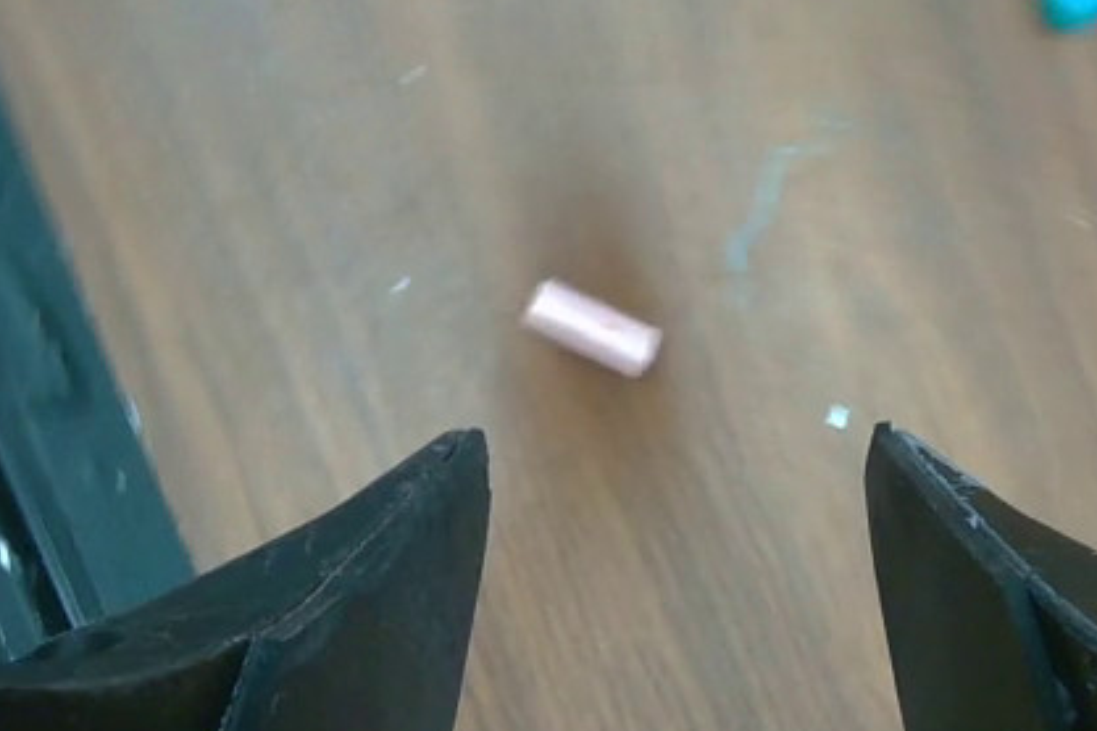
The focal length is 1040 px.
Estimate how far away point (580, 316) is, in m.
0.244
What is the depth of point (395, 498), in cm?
11.3
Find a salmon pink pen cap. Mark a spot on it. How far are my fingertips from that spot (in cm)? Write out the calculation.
Where the fingertips would meet: at (674, 448), depth ≈ 14.9 cm
Salmon pink pen cap: at (572, 319), depth ≈ 24.4 cm
Forward = object depth - fingertip depth = 24.4 - 14.9 = 9.5 cm
Right of the fingertips ≈ -2.5 cm
Down from the fingertips ≈ -1.9 cm
Straight-line distance = √(forward² + right² + down²) = √(9.5² + (-2.5)² + (-1.9)²) = 10.0 cm
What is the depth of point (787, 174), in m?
0.250
